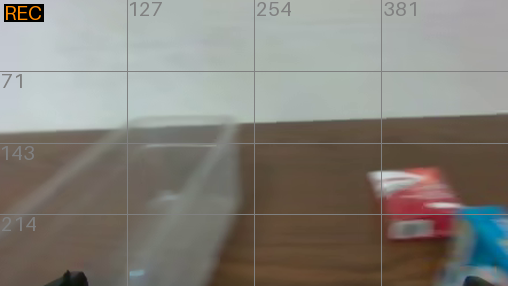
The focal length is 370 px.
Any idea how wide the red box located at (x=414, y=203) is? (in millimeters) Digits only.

70

